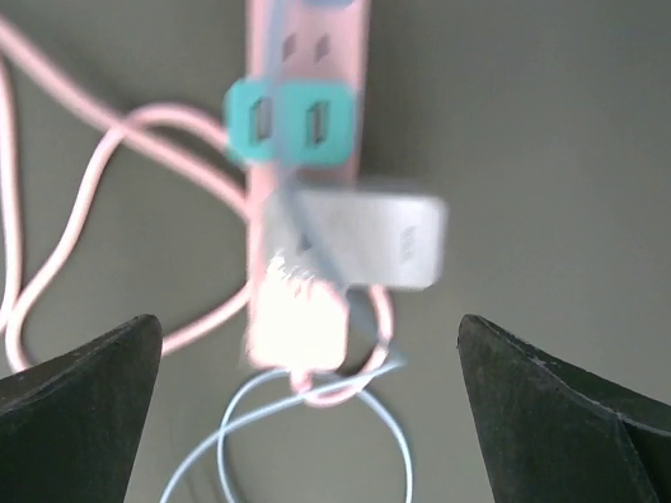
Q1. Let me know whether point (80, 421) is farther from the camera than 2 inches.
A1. Yep.

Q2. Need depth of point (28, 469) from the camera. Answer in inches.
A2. 3.2 inches.

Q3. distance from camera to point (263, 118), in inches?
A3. 6.2 inches.

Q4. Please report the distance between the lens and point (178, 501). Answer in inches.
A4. 11.9 inches.

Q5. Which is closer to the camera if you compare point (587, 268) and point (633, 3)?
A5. Point (633, 3).

